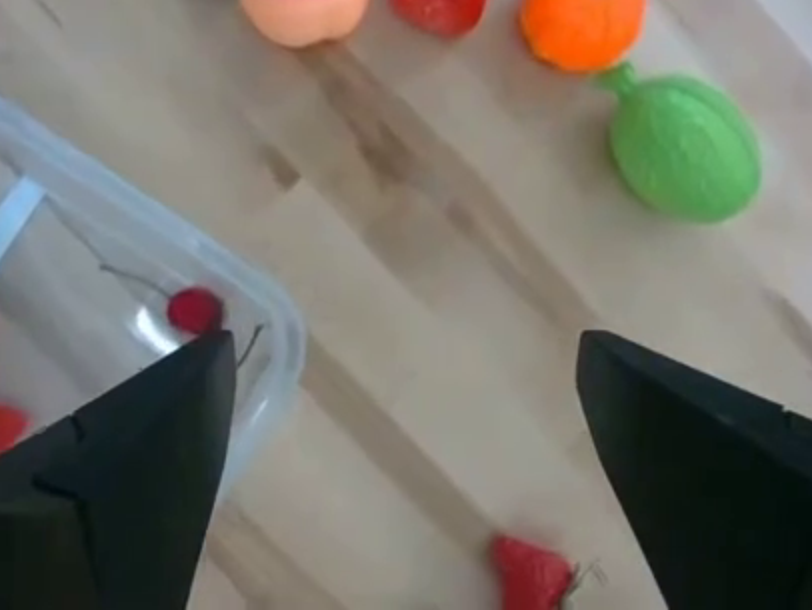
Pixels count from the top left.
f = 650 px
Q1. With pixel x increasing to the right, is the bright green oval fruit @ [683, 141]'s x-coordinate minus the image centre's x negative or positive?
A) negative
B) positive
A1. B) positive

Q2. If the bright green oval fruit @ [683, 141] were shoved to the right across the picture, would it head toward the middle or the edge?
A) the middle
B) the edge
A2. B) the edge

